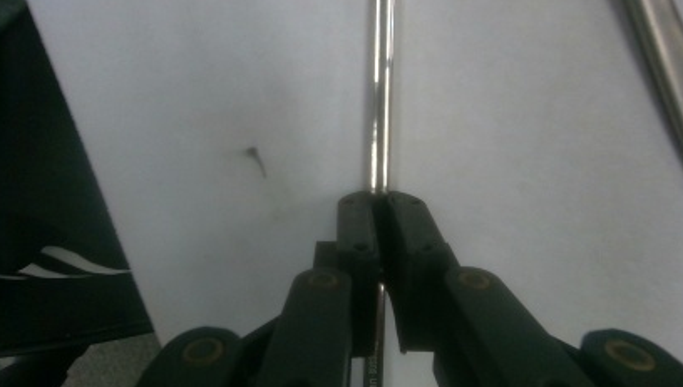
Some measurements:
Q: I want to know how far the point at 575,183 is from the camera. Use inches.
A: 4.3
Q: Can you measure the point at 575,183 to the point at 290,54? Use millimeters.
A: 92
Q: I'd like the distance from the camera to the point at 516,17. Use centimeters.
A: 9.8
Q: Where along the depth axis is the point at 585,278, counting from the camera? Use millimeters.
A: 116
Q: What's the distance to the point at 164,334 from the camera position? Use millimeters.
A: 117
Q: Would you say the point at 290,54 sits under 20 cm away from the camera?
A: Yes.
